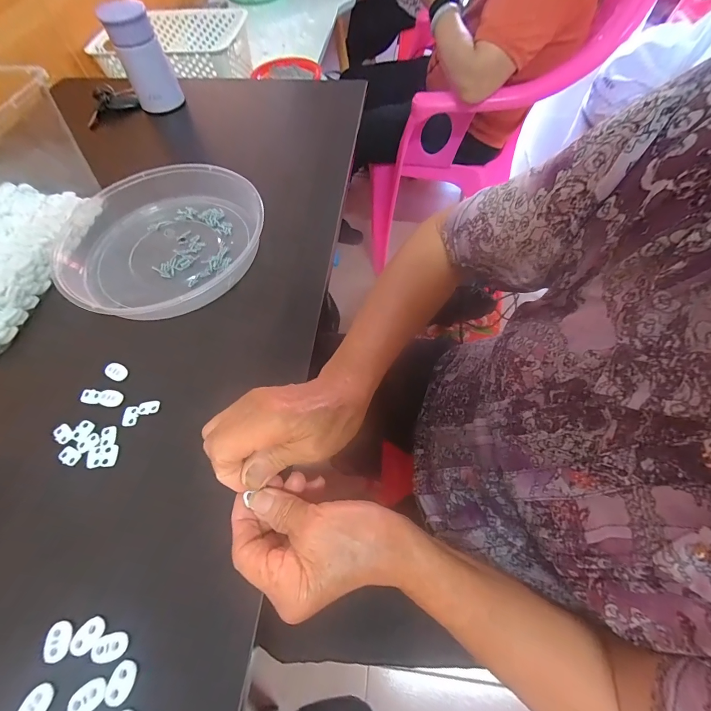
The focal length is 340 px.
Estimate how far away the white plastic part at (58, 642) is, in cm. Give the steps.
Endpoints: (63, 620), (51, 664)
Actual size ~ 3.1 cm
Size in the image = sqrt((63 - 51)**2 + (664 - 620)**2) = 46 px
Distance from the camera = focal length * actual size / size in the image = 340 * 3.1 / 46 = 22.9 cm
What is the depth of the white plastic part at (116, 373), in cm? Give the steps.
Endpoints: (103, 372), (128, 372)
Actual size ~ 2.5 cm
Size in the image = 128 - 103 = 25 px
Distance from the camera = focal length * actual size / size in the image = 340 * 2.5 / 25 = 34.0 cm
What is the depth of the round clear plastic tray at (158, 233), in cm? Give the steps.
Endpoints: (56, 245), (259, 244)
Actual size ~ 24.1 cm
Size in the image = sqrt((259 - 56)**2 + (245 - 244)**2) = 203 px
Distance from the camera = focal length * actual size / size in the image = 340 * 24.1 / 203 = 40.4 cm
